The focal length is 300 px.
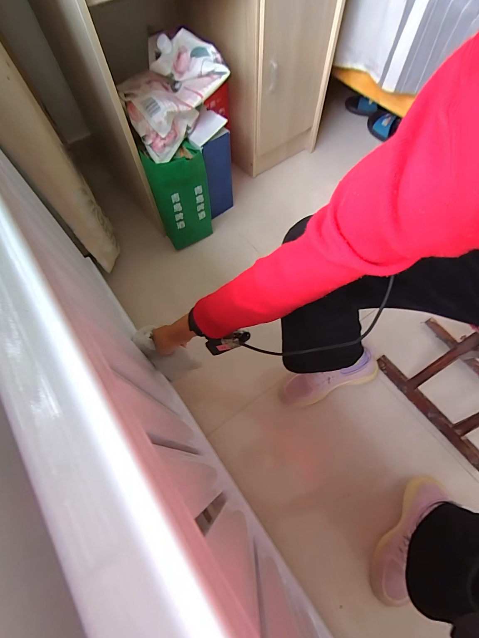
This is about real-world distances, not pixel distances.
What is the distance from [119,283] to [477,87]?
2.984ft

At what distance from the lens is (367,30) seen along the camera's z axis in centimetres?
89.4

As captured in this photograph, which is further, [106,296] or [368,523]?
[368,523]

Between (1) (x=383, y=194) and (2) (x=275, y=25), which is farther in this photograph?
(2) (x=275, y=25)

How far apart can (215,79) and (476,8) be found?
2.078 ft

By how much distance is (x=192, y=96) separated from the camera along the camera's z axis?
0.767m

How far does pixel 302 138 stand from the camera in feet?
3.694

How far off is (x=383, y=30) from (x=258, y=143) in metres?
0.466

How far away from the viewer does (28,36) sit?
856 millimetres

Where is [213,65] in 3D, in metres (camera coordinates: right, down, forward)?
(-0.067, -0.647, 0.752)

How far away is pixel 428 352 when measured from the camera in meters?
0.812

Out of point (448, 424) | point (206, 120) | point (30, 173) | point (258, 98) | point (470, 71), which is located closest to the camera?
point (470, 71)

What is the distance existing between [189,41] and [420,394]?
1.035 metres

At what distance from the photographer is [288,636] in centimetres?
41.1

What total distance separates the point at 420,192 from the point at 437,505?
628mm

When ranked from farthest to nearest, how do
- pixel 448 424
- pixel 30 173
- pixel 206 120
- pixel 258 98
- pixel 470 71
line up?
pixel 258 98 → pixel 206 120 → pixel 448 424 → pixel 30 173 → pixel 470 71

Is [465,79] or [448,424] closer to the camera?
[465,79]

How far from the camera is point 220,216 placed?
1.047m

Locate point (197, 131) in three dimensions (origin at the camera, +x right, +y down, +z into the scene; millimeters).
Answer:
(-116, -515, 812)

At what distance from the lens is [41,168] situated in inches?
24.69

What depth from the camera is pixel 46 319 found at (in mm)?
170

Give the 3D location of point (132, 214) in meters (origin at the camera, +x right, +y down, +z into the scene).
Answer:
(-0.331, -0.324, 0.917)

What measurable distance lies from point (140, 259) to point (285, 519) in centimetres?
97.7
